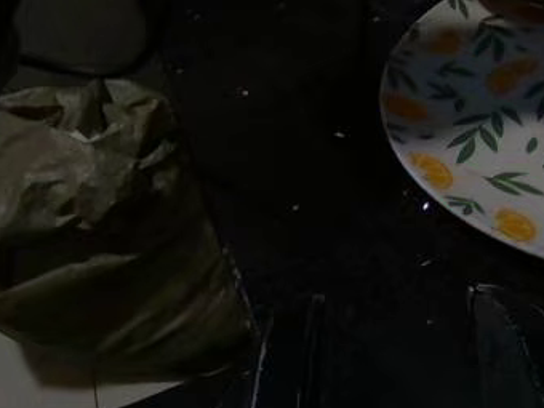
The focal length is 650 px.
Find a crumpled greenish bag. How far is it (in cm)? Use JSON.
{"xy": [79, 228], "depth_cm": 80.6}
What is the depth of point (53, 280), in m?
0.84
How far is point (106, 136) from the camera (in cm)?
83.9
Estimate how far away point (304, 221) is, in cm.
21.7
